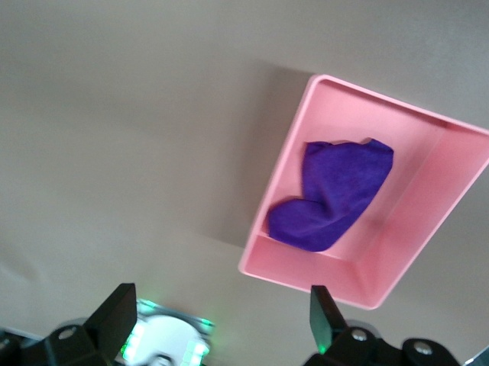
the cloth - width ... 4.7 inches
